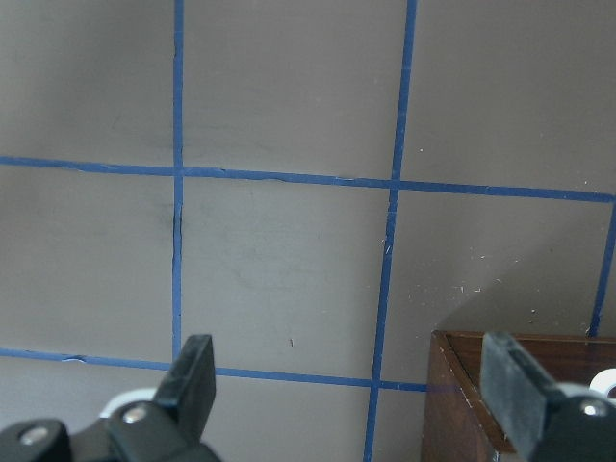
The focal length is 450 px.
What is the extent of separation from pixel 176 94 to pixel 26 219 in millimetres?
226

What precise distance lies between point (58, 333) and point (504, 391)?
54.2cm

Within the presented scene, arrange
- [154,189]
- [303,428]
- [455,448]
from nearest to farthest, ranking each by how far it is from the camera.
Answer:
1. [455,448]
2. [154,189]
3. [303,428]

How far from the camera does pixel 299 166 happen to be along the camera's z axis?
0.486 metres

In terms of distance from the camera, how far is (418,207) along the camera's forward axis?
48.7 cm

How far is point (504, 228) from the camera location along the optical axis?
1.604 ft

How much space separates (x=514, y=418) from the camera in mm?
115

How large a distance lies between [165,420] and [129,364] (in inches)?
19.18

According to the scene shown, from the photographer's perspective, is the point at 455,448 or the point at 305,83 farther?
the point at 305,83

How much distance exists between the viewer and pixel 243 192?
1.616 feet

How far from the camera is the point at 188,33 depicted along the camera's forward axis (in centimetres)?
47.0

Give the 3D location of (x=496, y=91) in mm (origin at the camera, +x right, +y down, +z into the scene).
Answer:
(194, -148, 467)

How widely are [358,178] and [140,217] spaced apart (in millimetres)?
248

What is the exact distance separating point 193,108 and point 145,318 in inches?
9.66

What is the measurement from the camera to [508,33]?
0.458 metres

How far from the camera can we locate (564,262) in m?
0.494

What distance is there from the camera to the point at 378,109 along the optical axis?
0.474 meters

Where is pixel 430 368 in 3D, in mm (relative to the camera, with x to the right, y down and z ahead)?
(135, 152, 501)

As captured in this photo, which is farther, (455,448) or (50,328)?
(50,328)

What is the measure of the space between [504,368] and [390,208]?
0.374 meters

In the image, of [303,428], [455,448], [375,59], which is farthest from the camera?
[303,428]

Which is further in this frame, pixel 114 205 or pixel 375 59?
pixel 114 205

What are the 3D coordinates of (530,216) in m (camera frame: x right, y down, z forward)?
(0.240, -0.018, 0.486)
